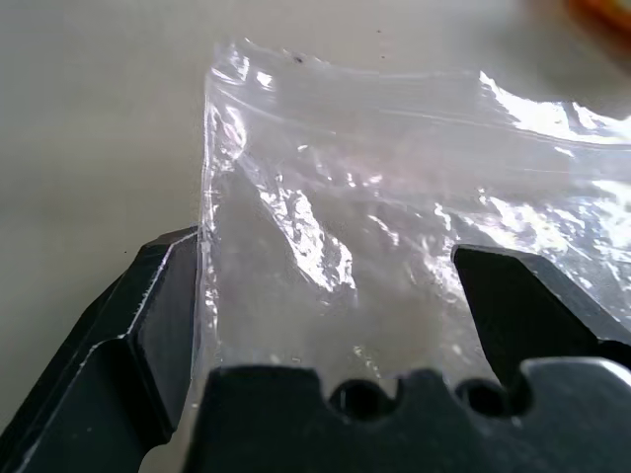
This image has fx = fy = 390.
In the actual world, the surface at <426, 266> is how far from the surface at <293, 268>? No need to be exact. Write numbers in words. four centimetres
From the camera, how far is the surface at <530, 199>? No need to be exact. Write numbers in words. fourteen centimetres
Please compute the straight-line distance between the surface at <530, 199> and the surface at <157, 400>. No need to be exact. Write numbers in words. thirteen centimetres
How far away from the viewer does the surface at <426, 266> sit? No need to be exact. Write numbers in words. eleven centimetres
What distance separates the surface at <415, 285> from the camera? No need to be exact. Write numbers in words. eleven centimetres
